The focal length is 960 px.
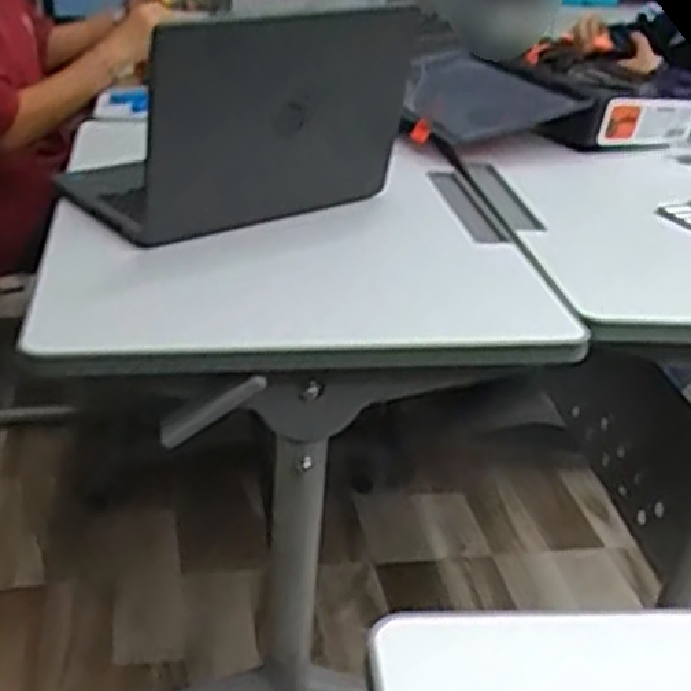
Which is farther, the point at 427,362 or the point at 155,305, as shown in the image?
the point at 155,305

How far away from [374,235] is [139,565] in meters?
0.640

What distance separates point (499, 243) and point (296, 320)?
28.5cm

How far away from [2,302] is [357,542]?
105.8cm

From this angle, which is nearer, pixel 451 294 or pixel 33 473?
pixel 451 294

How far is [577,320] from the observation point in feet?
2.813

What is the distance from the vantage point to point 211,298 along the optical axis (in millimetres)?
1042

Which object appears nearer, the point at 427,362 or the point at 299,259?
the point at 427,362

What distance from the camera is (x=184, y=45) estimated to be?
2.738 ft

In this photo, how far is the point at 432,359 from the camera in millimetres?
836

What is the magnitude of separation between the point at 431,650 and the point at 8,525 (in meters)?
1.191

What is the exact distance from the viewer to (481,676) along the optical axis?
1.715 feet

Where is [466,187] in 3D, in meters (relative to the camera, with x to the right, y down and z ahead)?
(0.151, -0.197, 1.214)

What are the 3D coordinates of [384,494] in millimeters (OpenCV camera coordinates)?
(70, 267, 1731)

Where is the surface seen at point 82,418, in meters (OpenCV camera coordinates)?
(-0.470, 0.131, 1.712)

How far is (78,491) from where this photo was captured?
1615 millimetres

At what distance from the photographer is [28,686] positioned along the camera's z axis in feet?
4.100

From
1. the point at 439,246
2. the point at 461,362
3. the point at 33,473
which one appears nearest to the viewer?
the point at 461,362

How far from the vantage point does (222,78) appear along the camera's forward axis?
86.8 centimetres

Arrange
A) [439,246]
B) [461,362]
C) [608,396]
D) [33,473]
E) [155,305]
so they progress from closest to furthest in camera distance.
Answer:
[461,362] → [155,305] → [439,246] → [608,396] → [33,473]

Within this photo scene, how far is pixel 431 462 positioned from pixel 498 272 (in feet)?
2.615

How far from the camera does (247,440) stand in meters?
1.441

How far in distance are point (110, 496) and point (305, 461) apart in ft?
2.550
